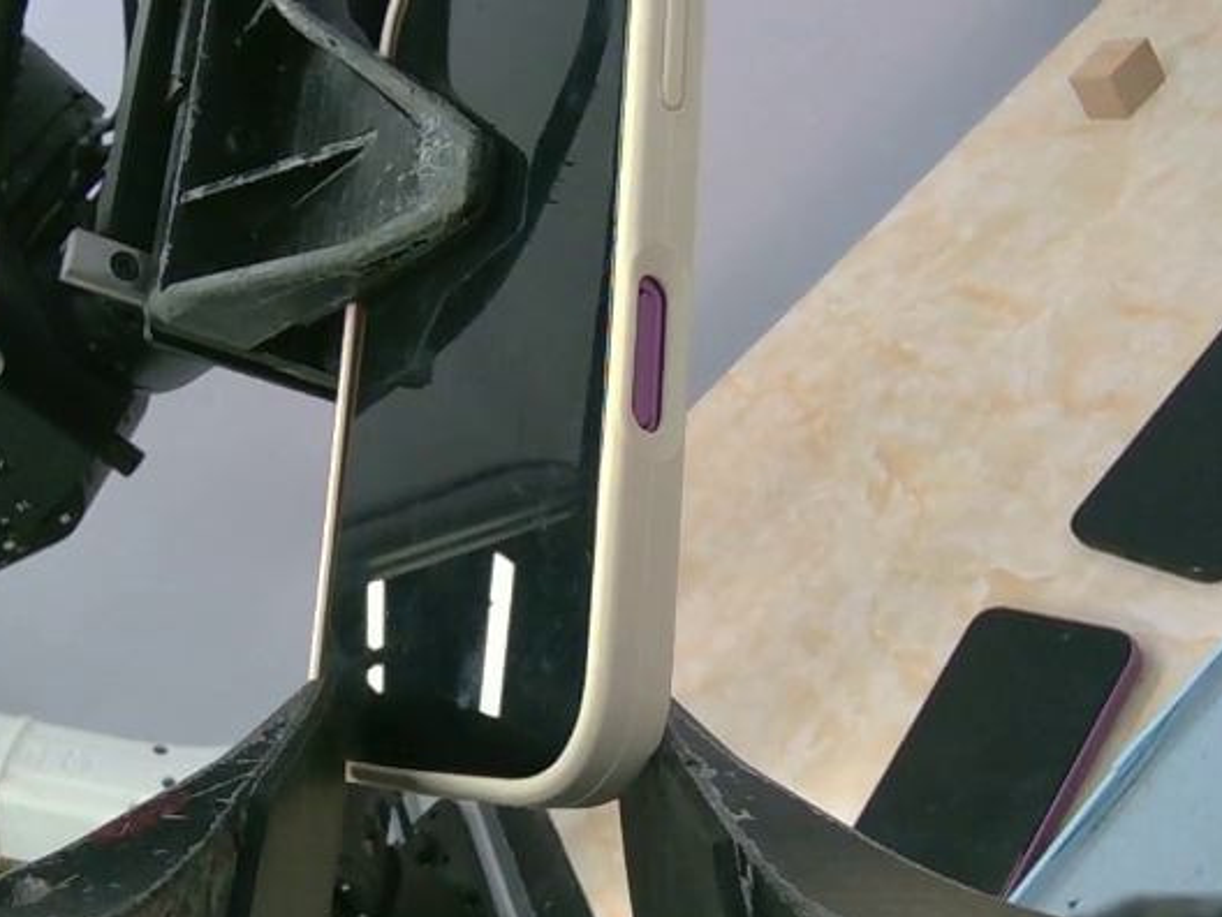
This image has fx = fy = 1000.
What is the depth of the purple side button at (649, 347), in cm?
11.8
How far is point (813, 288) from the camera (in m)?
0.704
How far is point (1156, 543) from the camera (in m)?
0.393
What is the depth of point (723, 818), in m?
0.093
